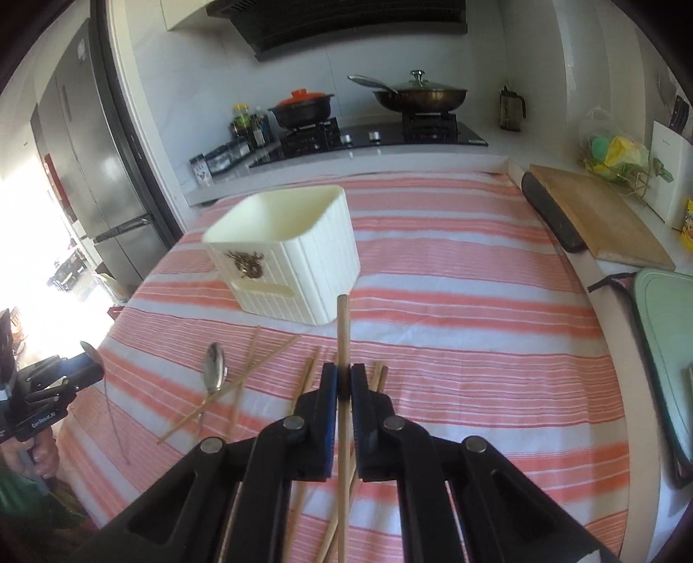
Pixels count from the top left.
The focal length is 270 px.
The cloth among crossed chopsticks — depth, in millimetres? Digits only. 280
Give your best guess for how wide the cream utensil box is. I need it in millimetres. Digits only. 177
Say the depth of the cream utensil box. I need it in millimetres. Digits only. 243
